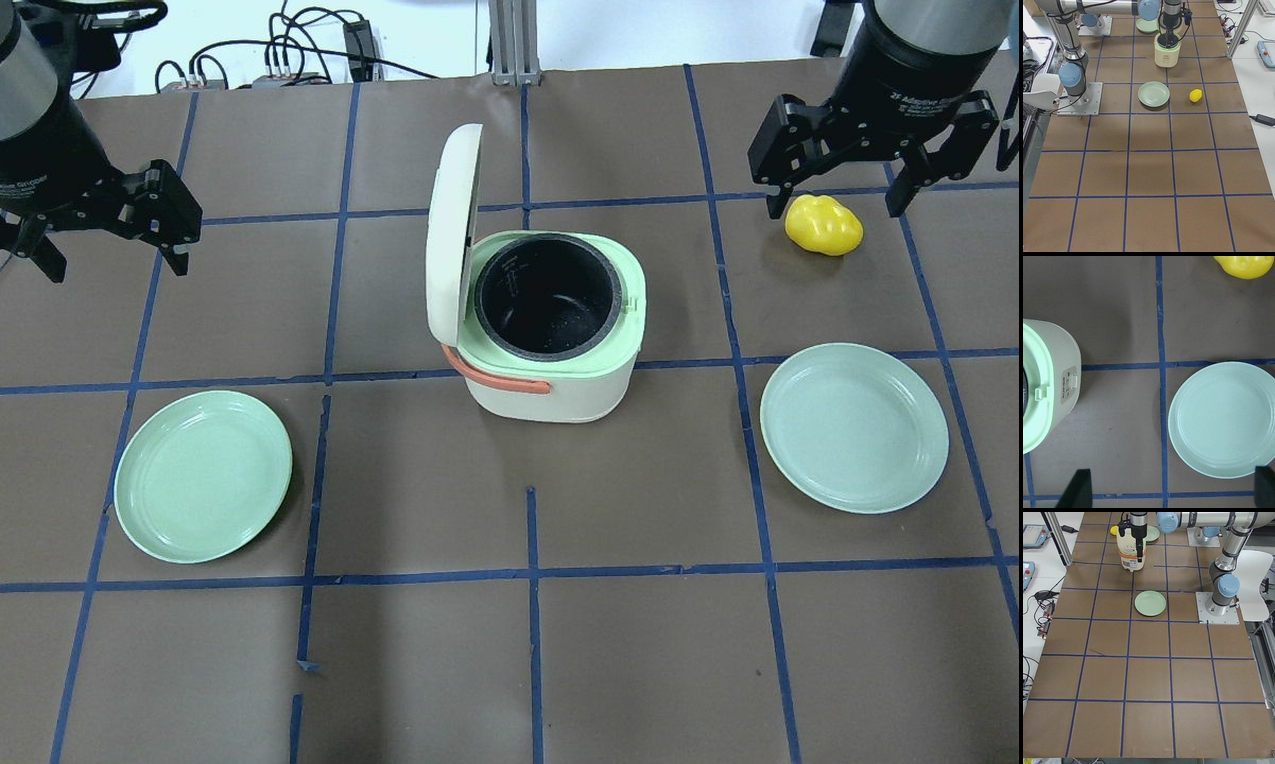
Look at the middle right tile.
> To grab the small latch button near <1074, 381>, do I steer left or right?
Left
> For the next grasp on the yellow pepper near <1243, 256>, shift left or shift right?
Right
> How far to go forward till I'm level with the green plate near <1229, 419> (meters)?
0.294 meters
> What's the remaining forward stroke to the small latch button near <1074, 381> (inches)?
9.0 inches
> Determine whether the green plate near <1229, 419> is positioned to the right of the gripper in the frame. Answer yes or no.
Yes
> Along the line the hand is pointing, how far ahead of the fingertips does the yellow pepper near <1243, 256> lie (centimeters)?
23.4 centimeters
